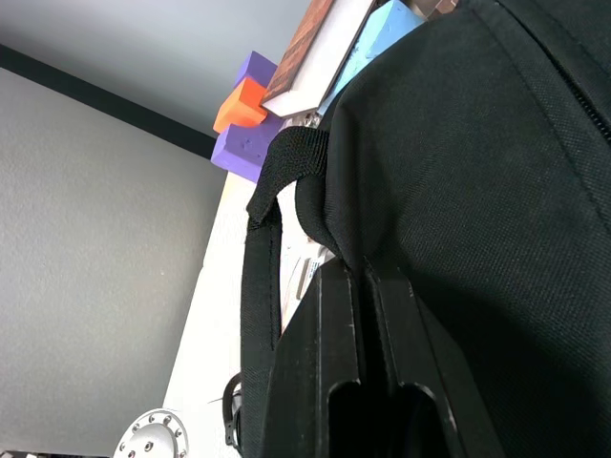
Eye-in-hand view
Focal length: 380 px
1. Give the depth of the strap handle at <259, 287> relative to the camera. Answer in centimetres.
11.7 centimetres or so.
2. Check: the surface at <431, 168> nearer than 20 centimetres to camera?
yes
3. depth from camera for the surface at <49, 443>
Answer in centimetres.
About 60.1 centimetres from the camera.
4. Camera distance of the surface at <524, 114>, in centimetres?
I'd say 10.7 centimetres.
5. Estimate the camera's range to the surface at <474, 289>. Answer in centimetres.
9.2 centimetres, roughly.
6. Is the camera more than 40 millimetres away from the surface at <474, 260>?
yes
